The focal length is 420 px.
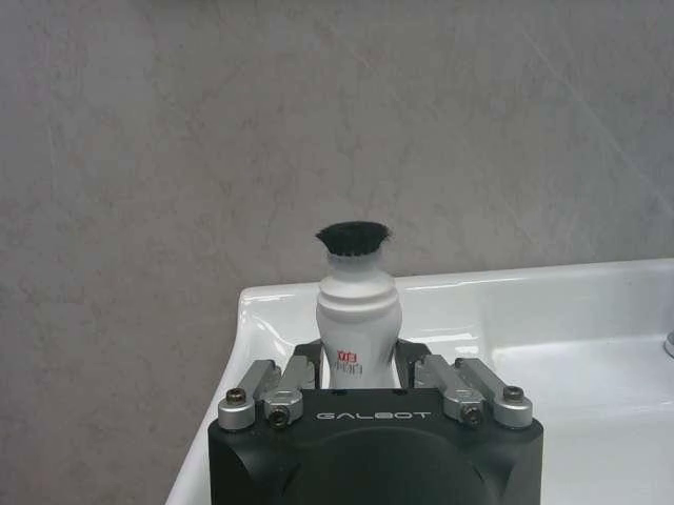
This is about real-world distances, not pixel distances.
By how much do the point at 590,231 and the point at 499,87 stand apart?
0.529 feet

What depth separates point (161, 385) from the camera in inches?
16.45

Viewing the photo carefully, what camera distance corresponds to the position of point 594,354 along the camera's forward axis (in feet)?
1.201

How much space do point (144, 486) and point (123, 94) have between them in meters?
0.407

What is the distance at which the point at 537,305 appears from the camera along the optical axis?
1.238ft

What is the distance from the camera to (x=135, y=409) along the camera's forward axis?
0.425 m

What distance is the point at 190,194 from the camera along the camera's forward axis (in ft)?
1.199

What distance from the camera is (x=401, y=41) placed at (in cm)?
33.6

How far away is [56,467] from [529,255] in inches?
21.23

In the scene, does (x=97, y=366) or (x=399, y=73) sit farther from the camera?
(x=97, y=366)

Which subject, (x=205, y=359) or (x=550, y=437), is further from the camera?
(x=205, y=359)

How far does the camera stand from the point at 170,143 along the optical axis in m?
0.353

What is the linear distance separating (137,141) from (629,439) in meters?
0.451

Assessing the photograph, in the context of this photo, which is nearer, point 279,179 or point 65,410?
point 279,179

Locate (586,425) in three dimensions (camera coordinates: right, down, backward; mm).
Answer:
(180, 123, -299)

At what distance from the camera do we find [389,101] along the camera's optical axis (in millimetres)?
349

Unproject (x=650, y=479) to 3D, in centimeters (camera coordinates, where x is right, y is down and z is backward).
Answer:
(22.3, 15.9, -29.5)
